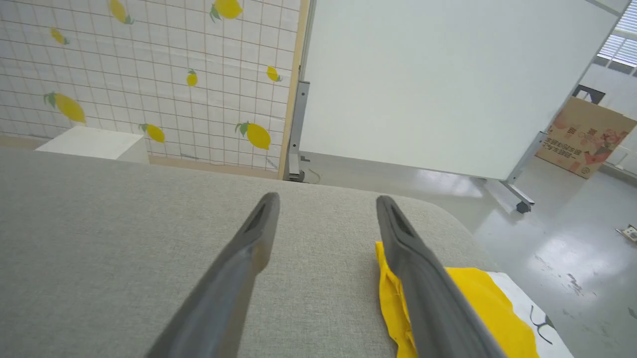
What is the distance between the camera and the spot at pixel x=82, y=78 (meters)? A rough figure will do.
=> 0.69 meters.
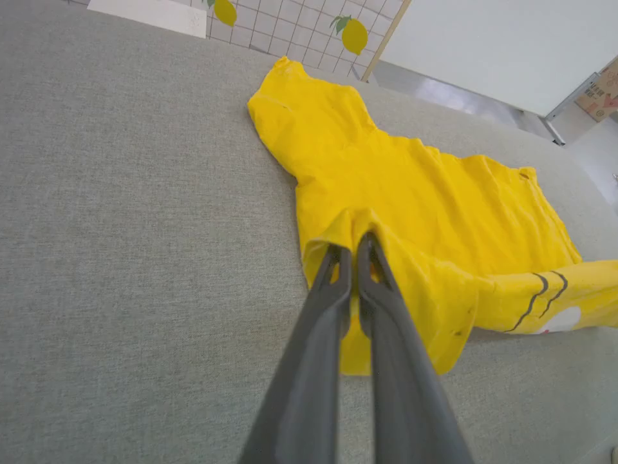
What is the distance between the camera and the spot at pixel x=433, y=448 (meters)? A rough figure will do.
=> 0.05 meters.
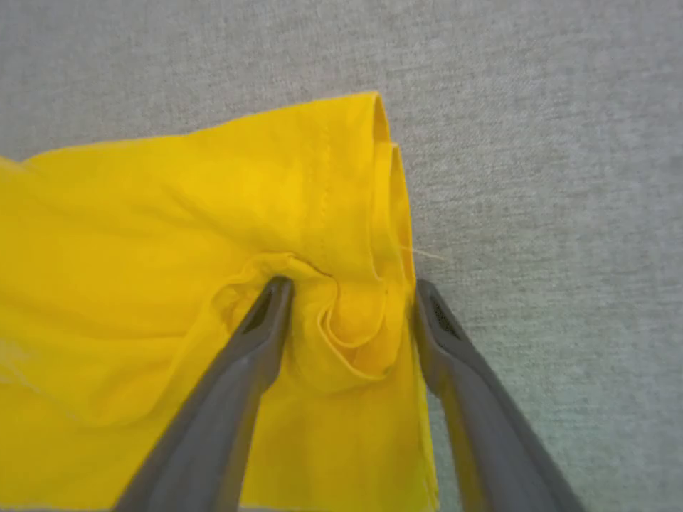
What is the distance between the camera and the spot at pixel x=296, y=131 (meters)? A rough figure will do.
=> 0.09 meters.
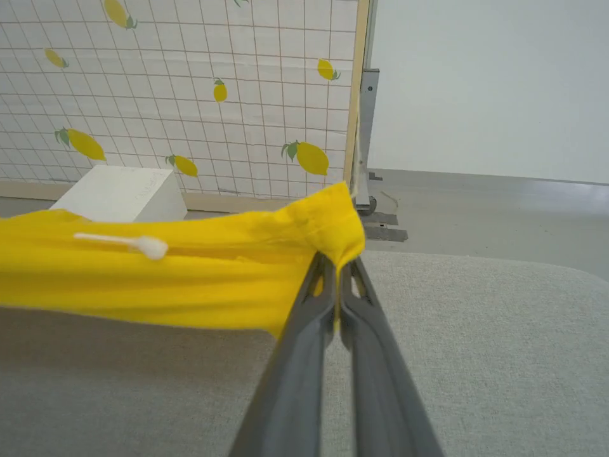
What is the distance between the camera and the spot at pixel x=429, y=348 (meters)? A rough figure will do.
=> 0.25 meters.
